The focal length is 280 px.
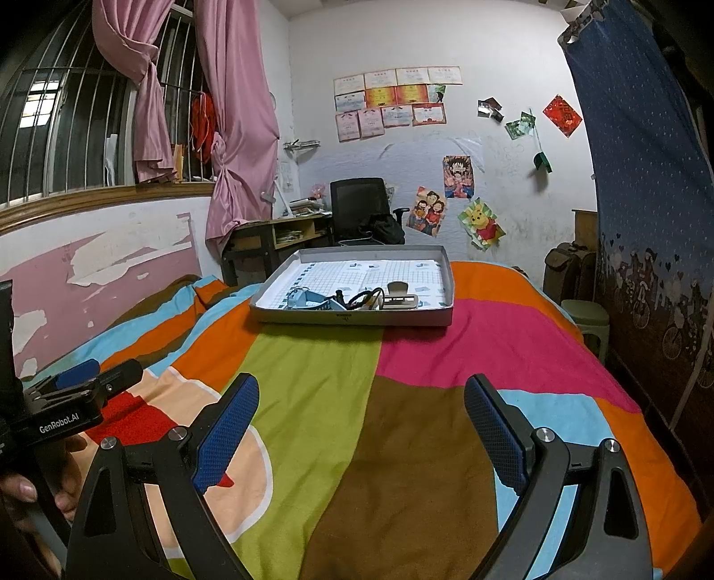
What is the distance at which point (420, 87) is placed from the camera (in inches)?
70.90

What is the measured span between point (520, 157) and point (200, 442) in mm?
2555

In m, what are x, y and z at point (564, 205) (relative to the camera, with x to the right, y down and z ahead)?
(1.795, -0.831, 1.789)

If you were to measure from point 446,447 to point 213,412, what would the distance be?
25.3cm

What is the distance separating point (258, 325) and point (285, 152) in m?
2.17

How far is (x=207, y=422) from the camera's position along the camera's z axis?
0.243 feet

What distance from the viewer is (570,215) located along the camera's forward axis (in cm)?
179.6

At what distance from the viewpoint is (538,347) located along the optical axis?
1.145ft

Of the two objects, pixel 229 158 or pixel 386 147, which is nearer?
pixel 229 158

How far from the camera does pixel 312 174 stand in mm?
2301

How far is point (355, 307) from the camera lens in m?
0.44

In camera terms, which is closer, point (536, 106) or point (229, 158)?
point (229, 158)

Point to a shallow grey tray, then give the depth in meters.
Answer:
(353, 318), 0.417 meters

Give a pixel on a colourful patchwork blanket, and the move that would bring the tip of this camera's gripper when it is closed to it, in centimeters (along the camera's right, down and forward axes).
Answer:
(357, 402), offset (-0.2, 9.5, 21.2)

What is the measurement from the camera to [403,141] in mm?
2023

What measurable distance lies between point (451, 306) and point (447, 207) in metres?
2.00

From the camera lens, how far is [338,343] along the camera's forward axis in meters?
0.42

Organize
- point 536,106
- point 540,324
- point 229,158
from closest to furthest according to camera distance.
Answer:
point 540,324 < point 229,158 < point 536,106

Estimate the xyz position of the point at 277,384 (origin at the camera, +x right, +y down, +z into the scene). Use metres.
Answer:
(-0.117, 0.120, 0.372)
